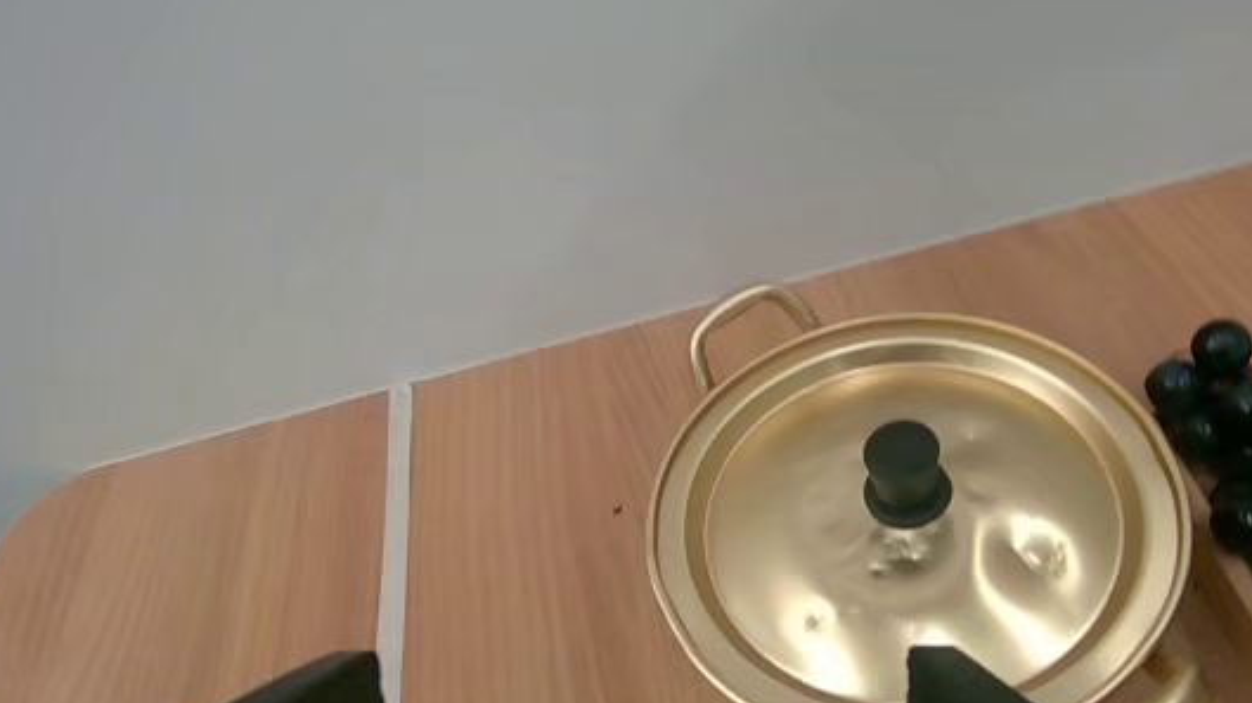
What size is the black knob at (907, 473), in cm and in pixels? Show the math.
True size ≈ 3.3 cm
Edges: (907, 422), (907, 526)
Apparent size = 526 − 422 = 104 px
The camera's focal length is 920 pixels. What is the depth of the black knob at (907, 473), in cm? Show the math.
Depth = focal length × true size / apparent size = 920 × 3.3 / 104 = 29.2 cm
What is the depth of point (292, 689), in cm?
9.9
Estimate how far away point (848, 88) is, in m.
0.40
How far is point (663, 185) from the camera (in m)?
0.42
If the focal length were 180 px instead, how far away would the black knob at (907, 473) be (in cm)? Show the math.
Depth = focal length × true size / apparent size = 180 × 3.3 / 104 = 5.7 cm
